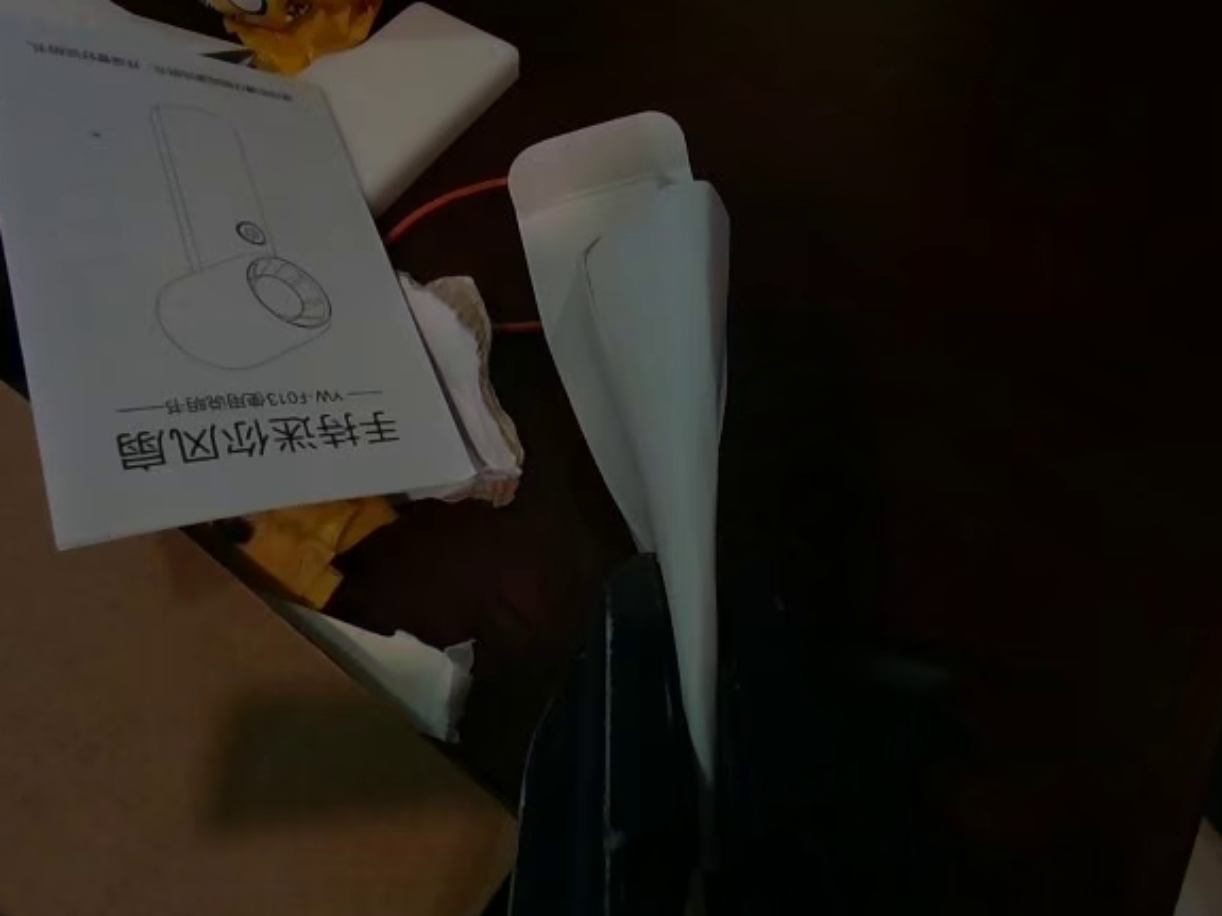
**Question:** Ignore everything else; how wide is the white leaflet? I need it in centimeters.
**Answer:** 5.7cm

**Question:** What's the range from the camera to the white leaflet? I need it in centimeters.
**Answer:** 12.4cm

